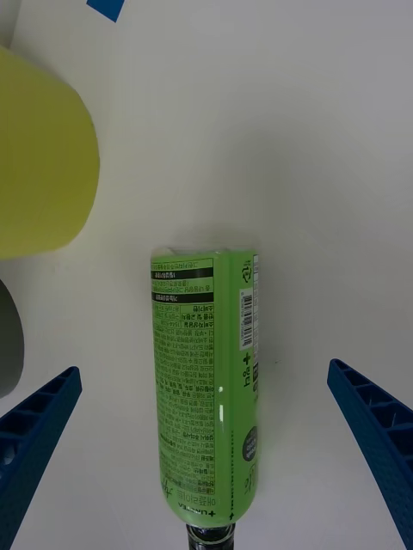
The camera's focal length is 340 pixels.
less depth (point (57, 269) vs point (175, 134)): point (175, 134)
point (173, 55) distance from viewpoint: 9.3 in
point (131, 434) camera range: 11.6 in
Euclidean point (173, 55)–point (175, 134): 2.1 in
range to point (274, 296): 8.6 in
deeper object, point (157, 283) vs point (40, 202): point (40, 202)
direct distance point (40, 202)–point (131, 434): 8.1 in
